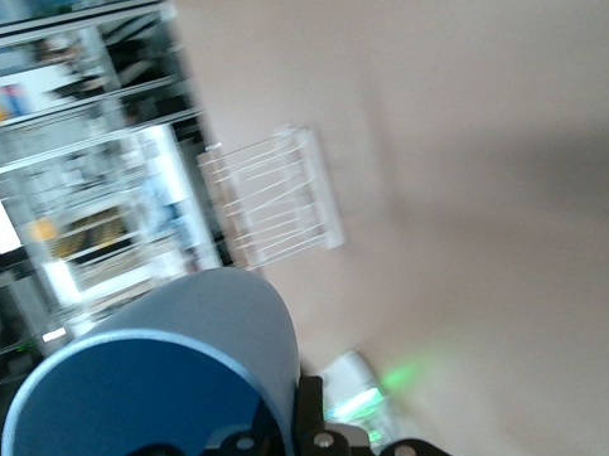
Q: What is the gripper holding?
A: A blue cup-like object
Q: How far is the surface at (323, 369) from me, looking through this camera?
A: 59.4 inches
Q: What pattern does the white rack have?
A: Parallel bars
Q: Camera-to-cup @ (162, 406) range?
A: 7.9 inches
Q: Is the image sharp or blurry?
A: Blurry, especially the background
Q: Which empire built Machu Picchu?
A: The Inca Empire
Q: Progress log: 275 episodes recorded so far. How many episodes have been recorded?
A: 275 episodes
